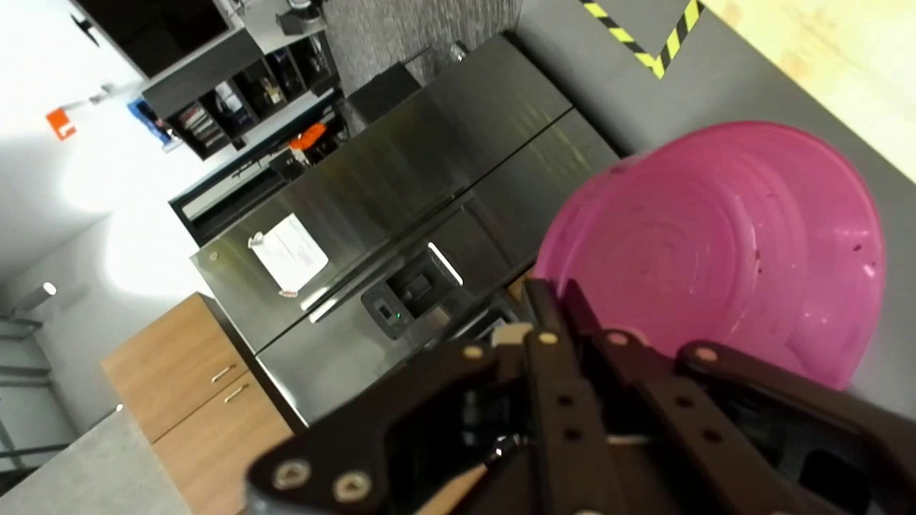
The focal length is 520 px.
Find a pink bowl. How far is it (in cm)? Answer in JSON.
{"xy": [686, 243], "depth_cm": 19.8}
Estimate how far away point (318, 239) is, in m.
2.205
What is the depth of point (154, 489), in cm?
268.8
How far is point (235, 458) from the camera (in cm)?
220.1
